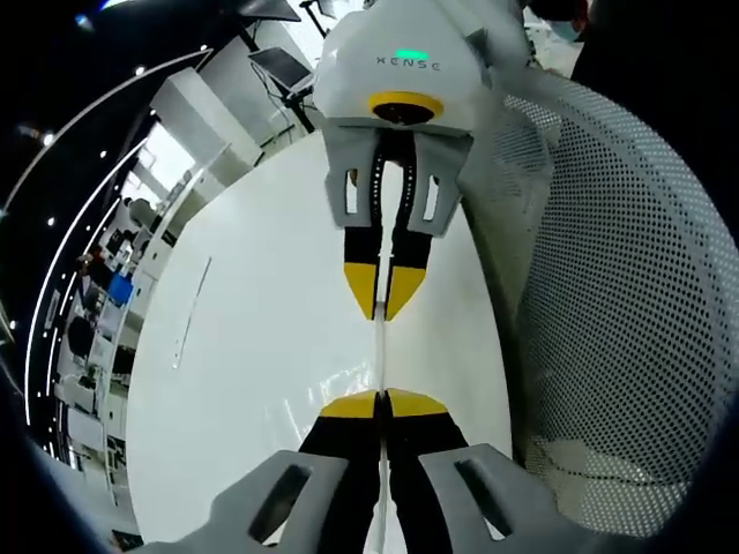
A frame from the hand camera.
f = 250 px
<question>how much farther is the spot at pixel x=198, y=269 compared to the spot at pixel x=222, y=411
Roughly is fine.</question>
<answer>28 centimeters</answer>
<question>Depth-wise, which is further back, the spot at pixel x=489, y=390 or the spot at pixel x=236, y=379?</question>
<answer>the spot at pixel x=236, y=379</answer>
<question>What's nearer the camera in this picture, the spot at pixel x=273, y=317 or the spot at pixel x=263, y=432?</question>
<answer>the spot at pixel x=263, y=432</answer>
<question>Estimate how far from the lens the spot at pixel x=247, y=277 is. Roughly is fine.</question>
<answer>40 centimeters</answer>
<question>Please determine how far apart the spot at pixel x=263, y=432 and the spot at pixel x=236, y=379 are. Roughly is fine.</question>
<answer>10 centimeters</answer>
